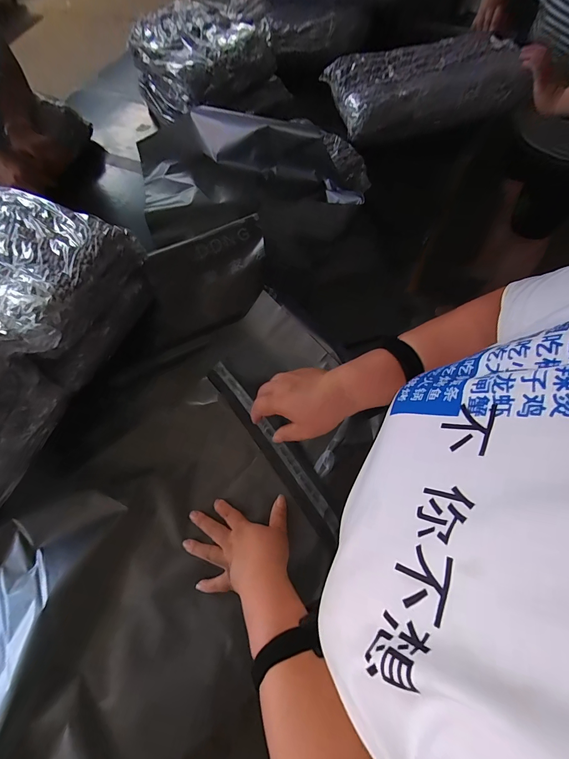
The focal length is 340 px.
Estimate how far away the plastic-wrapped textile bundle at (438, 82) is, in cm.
74.7
